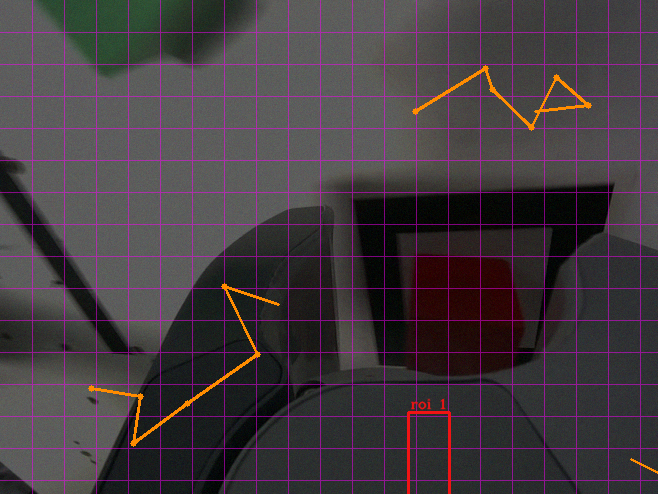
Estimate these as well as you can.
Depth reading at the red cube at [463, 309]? approximately 5.9 in
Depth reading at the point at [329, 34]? approximately 5.3 in
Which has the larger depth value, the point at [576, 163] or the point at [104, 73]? the point at [576, 163]
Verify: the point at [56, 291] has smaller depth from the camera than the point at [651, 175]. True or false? false
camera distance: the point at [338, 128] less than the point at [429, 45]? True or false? false
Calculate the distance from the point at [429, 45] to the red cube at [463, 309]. approximately 3.7 in
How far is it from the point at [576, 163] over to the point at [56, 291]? approximately 11.4 in
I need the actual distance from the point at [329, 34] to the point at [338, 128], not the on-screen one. approximately 1.3 in
